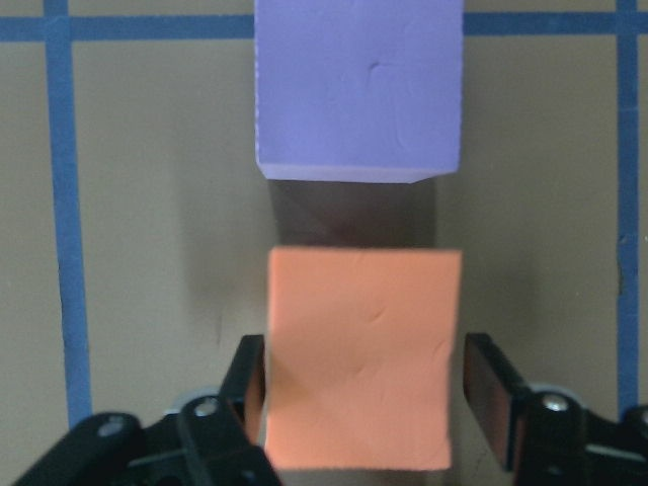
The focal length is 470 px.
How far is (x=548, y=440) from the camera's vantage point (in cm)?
9.1

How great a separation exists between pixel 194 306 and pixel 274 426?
0.08m

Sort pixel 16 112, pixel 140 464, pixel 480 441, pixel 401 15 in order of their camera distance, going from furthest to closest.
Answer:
pixel 480 441 → pixel 16 112 → pixel 401 15 → pixel 140 464

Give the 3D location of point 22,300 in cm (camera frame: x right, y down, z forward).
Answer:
(-12.9, 2.5, 19.7)

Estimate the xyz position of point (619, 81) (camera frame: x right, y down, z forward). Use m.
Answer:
(0.127, -0.071, 0.209)

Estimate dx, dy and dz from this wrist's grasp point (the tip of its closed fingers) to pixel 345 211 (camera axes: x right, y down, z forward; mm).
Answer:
(-6, -52, 45)

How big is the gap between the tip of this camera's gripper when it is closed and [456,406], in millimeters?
77

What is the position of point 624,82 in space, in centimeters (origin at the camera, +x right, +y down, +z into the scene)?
(12.9, -7.0, 20.9)

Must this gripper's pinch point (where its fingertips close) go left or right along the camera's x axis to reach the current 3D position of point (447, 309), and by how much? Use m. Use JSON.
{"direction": "right", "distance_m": 0.024}

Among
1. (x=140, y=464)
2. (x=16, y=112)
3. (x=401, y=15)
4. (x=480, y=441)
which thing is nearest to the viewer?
(x=140, y=464)

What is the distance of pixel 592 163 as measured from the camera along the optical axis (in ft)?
0.69

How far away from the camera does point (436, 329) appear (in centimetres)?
14.5

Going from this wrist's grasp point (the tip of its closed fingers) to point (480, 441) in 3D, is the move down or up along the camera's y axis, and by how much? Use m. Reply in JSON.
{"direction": "down", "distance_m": 0.052}

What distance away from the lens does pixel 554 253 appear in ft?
0.69

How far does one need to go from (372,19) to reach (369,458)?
0.13 m

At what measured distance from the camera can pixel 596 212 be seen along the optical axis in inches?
8.31

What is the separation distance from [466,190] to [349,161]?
84 mm

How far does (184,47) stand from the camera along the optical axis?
19.6 cm

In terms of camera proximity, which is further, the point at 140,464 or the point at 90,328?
the point at 90,328

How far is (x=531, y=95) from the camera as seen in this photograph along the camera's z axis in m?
0.21

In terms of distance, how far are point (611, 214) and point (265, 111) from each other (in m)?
0.16

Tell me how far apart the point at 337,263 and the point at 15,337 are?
5.85 inches

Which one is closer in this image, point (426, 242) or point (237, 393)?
point (237, 393)

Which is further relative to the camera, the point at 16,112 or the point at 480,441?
the point at 480,441

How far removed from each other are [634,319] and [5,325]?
0.28 m

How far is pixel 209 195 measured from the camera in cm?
20.0

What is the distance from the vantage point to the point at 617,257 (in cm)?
21.3
